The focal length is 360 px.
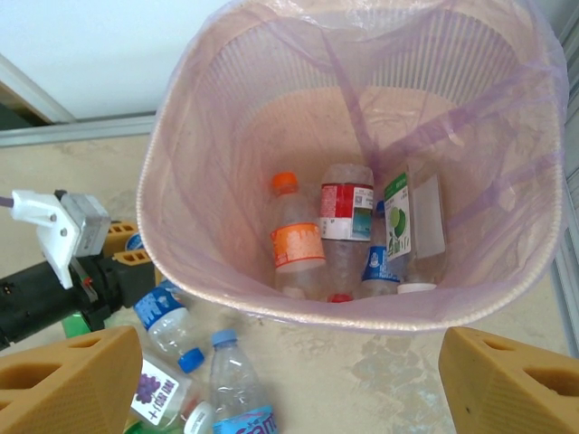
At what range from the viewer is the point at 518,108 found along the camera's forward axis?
0.225m

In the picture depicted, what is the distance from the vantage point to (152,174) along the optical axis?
0.236 metres

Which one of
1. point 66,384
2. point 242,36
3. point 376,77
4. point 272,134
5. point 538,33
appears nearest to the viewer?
point 66,384

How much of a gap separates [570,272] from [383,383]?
0.876 ft

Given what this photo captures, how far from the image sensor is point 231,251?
33.2cm

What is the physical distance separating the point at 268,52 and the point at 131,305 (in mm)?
274

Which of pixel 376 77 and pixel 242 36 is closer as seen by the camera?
pixel 242 36

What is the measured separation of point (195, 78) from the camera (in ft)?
0.887

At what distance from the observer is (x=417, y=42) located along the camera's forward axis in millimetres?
282

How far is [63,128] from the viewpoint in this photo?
71.3 cm

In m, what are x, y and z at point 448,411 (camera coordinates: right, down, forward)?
(0.182, 0.223, 0.399)

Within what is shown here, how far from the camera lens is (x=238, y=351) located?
450 millimetres

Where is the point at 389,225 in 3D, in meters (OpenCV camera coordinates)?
(0.118, 0.012, 0.411)

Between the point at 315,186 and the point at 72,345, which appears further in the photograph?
the point at 315,186

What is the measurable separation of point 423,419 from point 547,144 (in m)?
0.346

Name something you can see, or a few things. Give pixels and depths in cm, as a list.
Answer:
- red-labelled bottle [346,201]: 39.1 cm
- orange-capped bottle [294,235]: 38.7 cm
- green-labelled bottle [398,212]: 39.7 cm

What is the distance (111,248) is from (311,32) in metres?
0.278

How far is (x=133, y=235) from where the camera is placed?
1.252 feet
